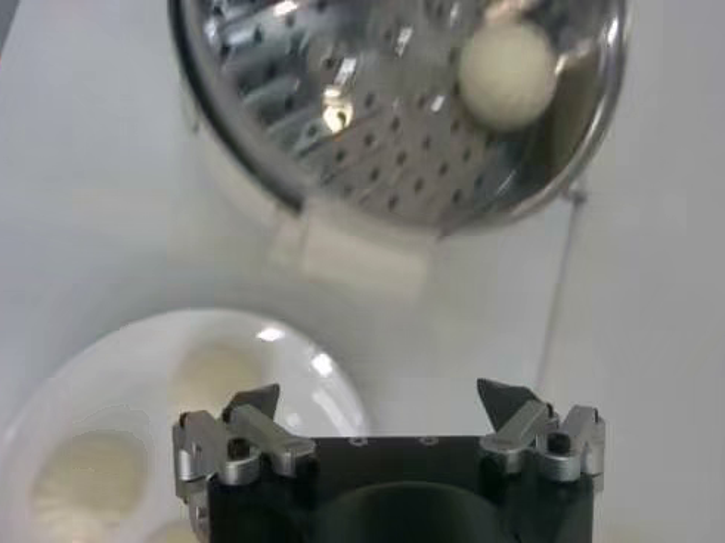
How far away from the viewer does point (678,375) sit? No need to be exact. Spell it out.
eighteen inches
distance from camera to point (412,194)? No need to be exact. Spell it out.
fourteen inches
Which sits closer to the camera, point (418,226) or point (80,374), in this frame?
point (418,226)
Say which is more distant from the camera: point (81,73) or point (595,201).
point (595,201)
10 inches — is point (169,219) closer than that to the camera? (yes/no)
no
